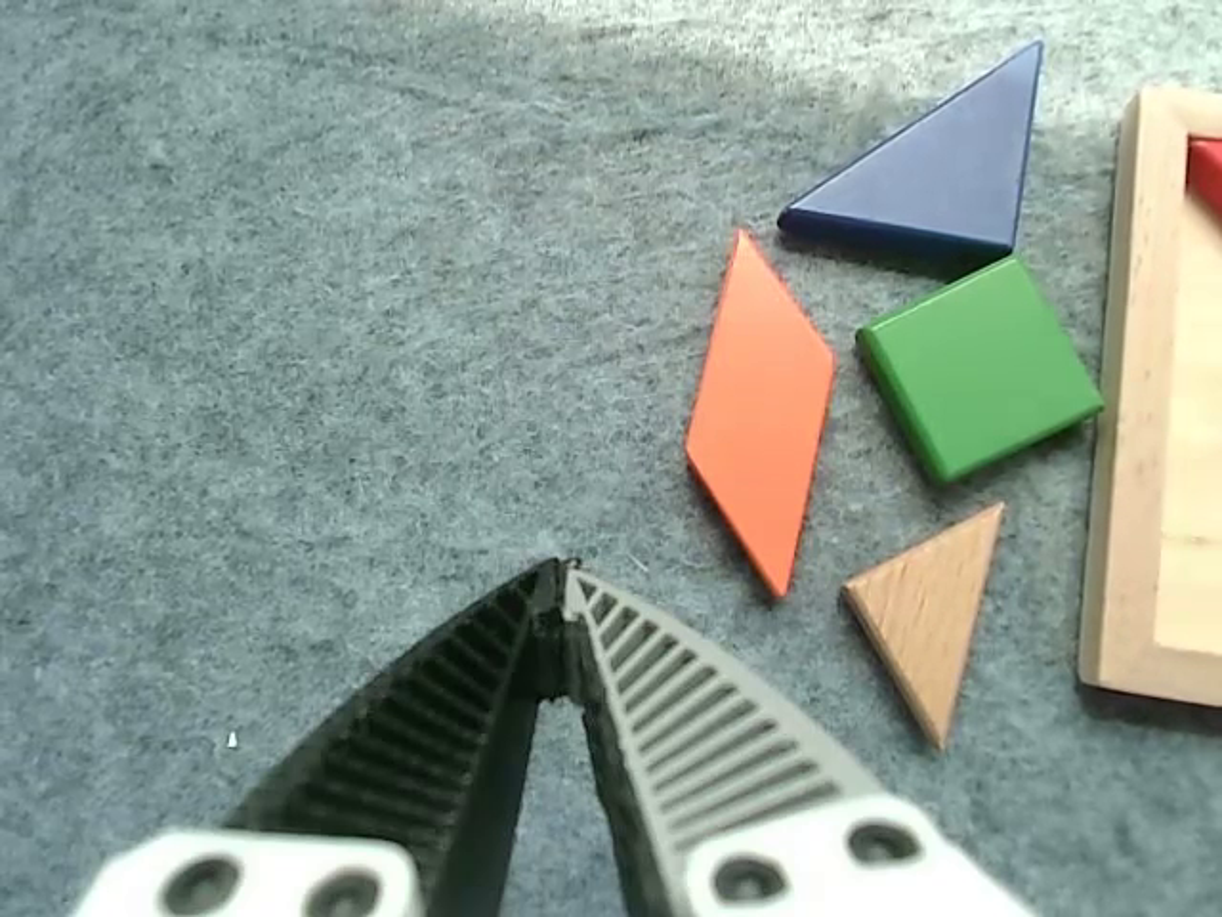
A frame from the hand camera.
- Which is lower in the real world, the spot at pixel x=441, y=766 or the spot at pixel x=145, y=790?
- The spot at pixel x=145, y=790
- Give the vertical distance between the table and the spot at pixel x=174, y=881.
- 10.8 centimetres
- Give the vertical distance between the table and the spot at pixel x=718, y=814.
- 9.4 centimetres
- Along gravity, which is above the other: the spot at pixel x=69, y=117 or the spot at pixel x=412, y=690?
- The spot at pixel x=412, y=690
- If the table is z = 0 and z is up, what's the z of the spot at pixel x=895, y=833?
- 9.7 centimetres
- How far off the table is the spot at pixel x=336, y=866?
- 10.5 centimetres
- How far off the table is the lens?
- 17.9 centimetres
